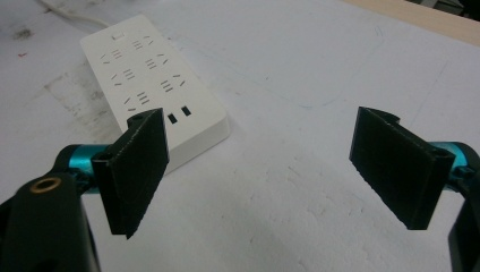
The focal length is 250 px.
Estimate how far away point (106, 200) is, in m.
0.073
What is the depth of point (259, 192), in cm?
20.5
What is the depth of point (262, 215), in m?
0.194
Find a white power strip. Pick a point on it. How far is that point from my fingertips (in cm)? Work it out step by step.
Where the fingertips would meet: at (259, 150), depth ≈ 11.2 cm
White power strip: at (147, 78), depth ≈ 25.1 cm
Ahead = object depth - fingertip depth = 25.1 - 11.2 = 13.9 cm
Right of the fingertips ≈ -10.3 cm
Down from the fingertips ≈ -6.5 cm
Total distance = √(ahead² + right² + down²) = √(13.9² + (-10.3)² + (-6.5)²) = 18.5 cm
